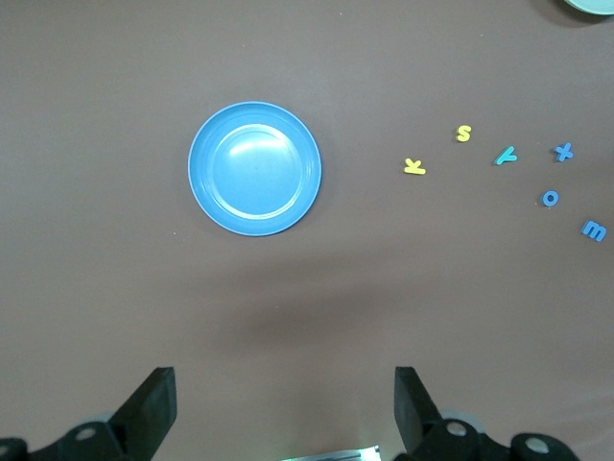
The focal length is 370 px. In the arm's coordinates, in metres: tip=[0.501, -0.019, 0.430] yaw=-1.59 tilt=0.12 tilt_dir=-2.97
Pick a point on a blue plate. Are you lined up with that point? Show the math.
Blue plate: at (255, 168)
Where the gripper would land: (297, 221)
Error right in the image ~ -0.062 m
Error up in the image ~ 0.080 m
Image right, in the arm's axes = (cos(yaw), sin(yaw)) = (cos(-1.59), sin(-1.59)) = (-0.019, -1.000)
Image up, in the arm's axes = (-sin(yaw), cos(yaw)) = (1.000, -0.019)
Move = error right * image right + error up * image up = -0.062 * (-0.019, -1.000) + 0.080 * (1.000, -0.019) = (0.081, 0.060) m
Target = tip + move = (0.501, -0.019) + (0.081, 0.060) = (0.582, 0.041) m
Length of the move = sqrt(0.081**2 + 0.060**2) = 0.101 m
Lined up (within 0.02 m)? 0.101 >= 0.02, so no
